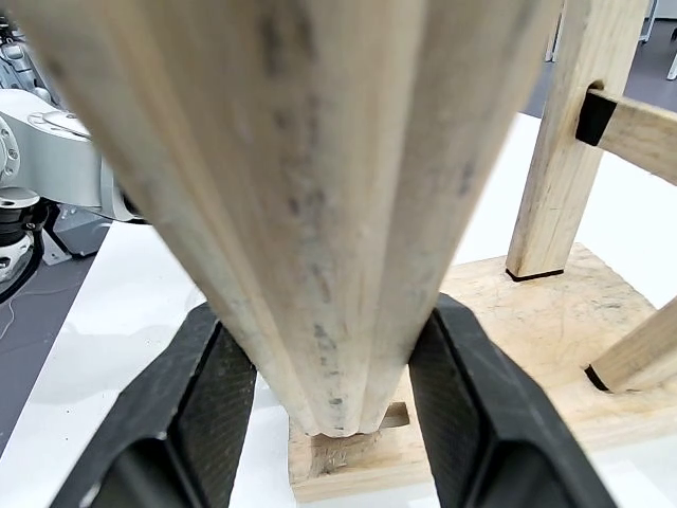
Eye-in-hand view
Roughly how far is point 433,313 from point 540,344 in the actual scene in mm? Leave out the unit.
164
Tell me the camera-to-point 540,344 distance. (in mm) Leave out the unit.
196
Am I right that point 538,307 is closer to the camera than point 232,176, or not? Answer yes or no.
No
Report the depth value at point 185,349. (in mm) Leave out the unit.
64
